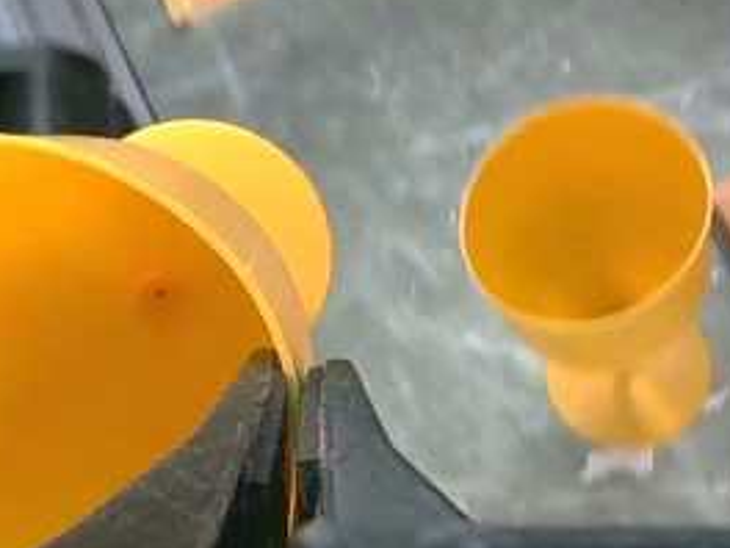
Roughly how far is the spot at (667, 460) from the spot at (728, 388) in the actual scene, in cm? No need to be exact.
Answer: 4 centimetres
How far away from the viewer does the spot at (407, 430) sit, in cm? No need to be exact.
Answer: 52 centimetres
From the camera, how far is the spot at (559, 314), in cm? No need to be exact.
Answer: 43 centimetres
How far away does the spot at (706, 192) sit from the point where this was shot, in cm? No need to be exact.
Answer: 35 centimetres
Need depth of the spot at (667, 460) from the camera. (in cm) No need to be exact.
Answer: 48 centimetres
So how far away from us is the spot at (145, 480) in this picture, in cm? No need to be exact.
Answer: 10 centimetres
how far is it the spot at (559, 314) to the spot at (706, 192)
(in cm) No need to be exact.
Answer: 10 centimetres
